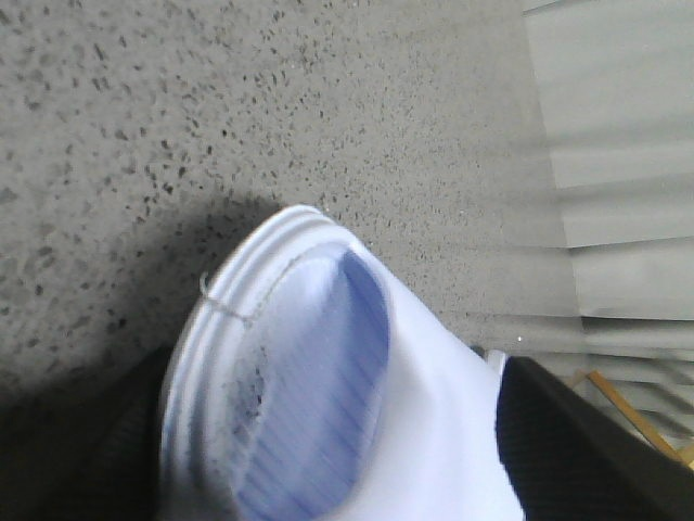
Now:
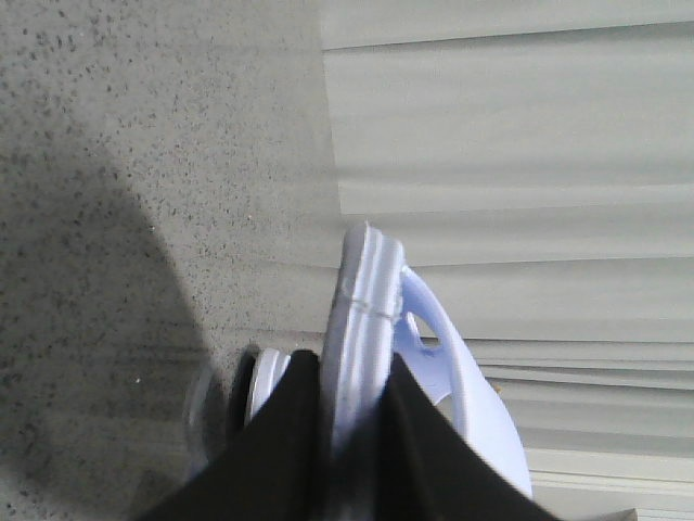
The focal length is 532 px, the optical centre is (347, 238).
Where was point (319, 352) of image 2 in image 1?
[544, 343]
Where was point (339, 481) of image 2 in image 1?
moved
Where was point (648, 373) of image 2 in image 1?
out of view
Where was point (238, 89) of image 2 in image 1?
[440, 80]
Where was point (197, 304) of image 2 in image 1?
hidden
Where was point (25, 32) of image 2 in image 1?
[245, 78]
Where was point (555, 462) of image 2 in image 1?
out of view
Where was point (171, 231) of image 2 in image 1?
[388, 243]
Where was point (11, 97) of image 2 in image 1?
[240, 145]
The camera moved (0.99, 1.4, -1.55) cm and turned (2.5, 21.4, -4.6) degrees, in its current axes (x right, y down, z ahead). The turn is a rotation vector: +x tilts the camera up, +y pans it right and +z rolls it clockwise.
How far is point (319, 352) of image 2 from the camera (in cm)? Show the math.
Match in image 1: (544, 343)
Lens distortion: small
Corrected for the turn = (544, 343) rotated by (-2.5, -21.4, 4.6) degrees = (329, 367)
Disparity in y = 367 - 352 = 15 px
Pixels from centre = 367 - 238 = 129 px
Depth = (focal length · move down - pixels from centre · move ahead) / disparity = (532 · 1.4 - 129 · (-1.55)) / 15 = (744.8 - (-199.95)) / 15 = 944.75 / 15 = 63.0 cm
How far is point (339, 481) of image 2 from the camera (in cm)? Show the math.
Match in image 1: it moved, so can't triangulate
Estimated depth ≈ 8.6 cm
